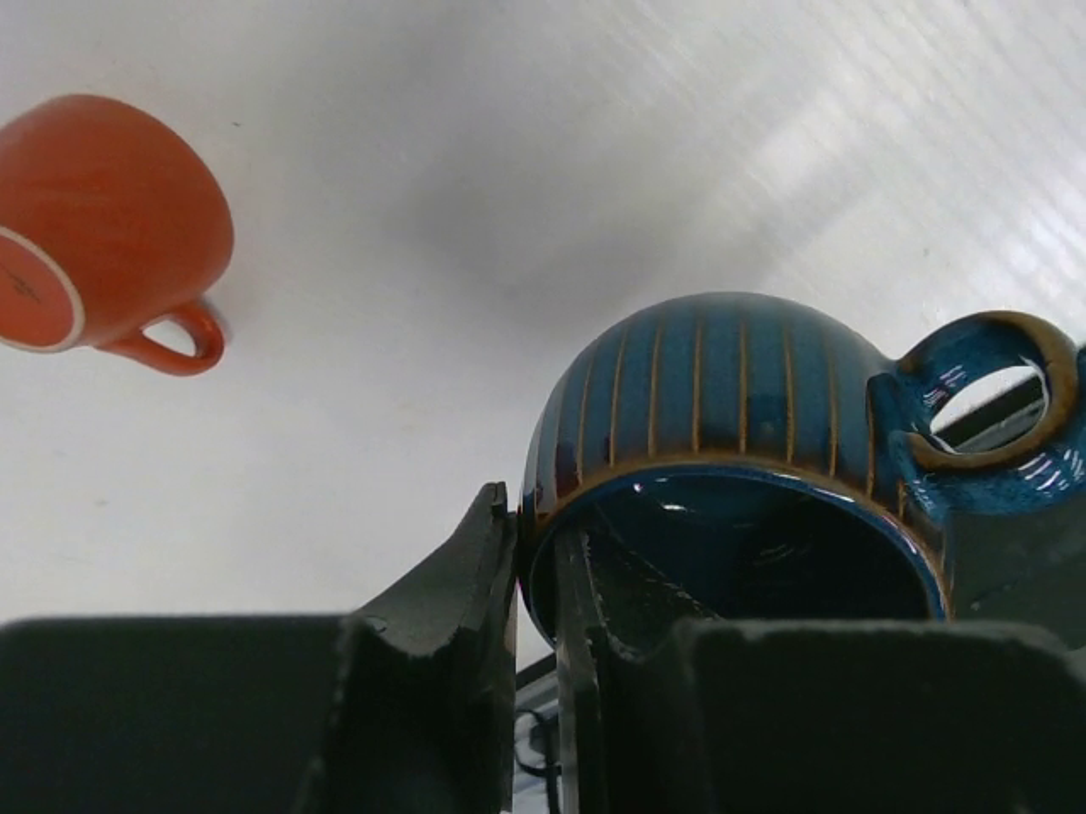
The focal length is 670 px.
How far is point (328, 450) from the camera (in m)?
0.262
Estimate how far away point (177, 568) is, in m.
0.323
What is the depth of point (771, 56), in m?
0.162
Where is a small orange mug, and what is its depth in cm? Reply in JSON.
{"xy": [114, 212], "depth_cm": 16.8}
